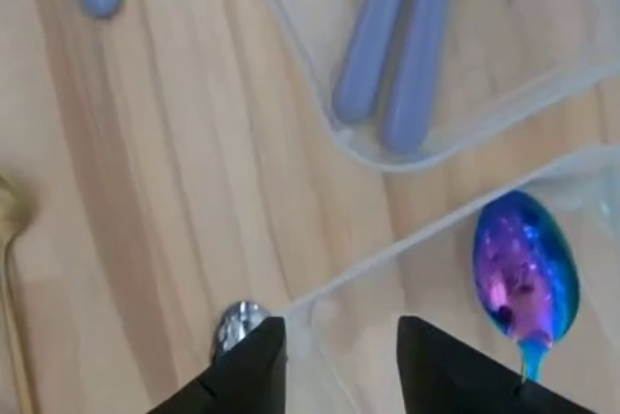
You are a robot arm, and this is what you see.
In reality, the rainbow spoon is 4.1 centimetres wide.
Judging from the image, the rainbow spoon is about 6.4 centimetres long.
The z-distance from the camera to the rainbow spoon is 20.6 centimetres.
